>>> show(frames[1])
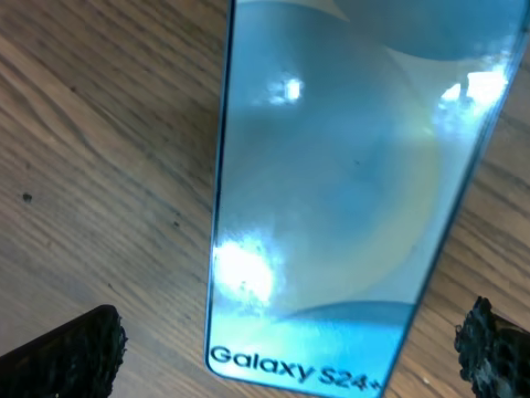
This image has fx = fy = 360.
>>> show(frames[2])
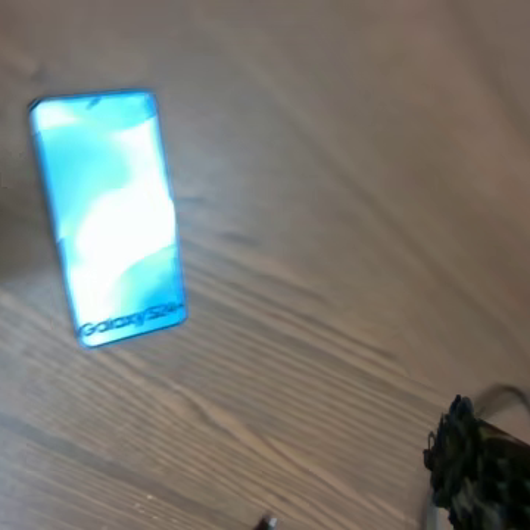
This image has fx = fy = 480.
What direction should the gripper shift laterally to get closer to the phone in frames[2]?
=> left
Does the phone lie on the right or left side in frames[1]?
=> right
